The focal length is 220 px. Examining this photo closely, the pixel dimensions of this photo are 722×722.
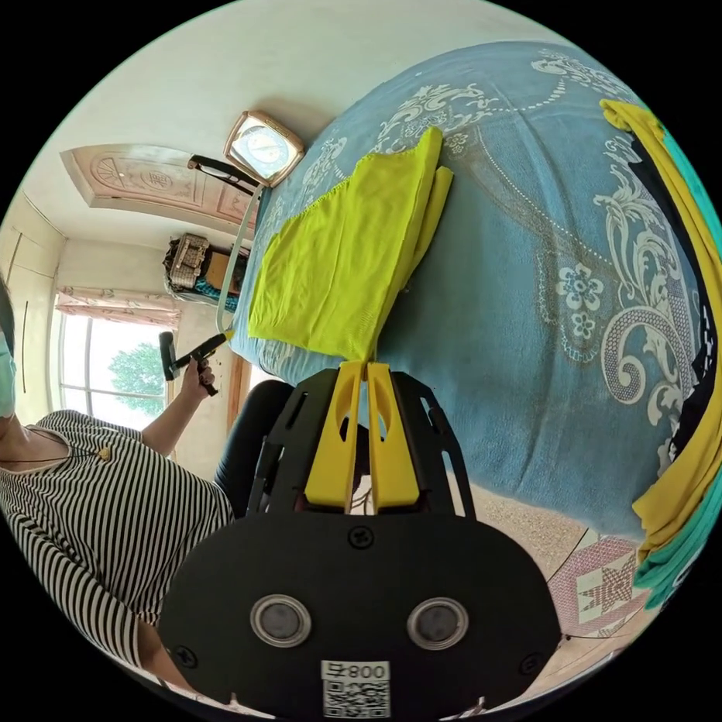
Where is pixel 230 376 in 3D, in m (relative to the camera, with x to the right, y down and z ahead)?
(-1.721, 0.198, 2.558)

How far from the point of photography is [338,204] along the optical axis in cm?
32.4

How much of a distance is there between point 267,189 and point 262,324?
829 mm

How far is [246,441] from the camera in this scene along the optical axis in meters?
0.414

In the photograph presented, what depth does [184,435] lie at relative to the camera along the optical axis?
2195mm

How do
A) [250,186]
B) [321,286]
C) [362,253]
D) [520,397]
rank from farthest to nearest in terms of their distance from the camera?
[250,186] → [321,286] → [362,253] → [520,397]

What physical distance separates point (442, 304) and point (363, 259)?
11.5cm

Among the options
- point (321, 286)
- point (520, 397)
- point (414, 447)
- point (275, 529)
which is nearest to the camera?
point (275, 529)

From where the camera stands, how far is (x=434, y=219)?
18.0 cm

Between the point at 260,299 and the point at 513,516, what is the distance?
918mm

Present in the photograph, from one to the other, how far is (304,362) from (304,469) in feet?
0.905

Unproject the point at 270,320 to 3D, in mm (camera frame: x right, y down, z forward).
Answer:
(-194, -88, 440)

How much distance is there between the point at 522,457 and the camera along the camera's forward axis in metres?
0.108

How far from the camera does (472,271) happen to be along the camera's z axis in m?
0.156

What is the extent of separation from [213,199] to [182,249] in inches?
24.86

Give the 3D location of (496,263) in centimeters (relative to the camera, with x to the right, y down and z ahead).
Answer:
(10.5, -7.7, 14.1)

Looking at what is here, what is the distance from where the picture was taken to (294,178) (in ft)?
2.005

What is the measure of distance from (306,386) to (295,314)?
285 mm

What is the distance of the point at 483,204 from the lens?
14.9 cm

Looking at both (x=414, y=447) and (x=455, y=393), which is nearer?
(x=414, y=447)

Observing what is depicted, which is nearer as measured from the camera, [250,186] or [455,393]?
[455,393]

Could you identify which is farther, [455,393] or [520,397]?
[455,393]

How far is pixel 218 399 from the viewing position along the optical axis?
2.486 metres
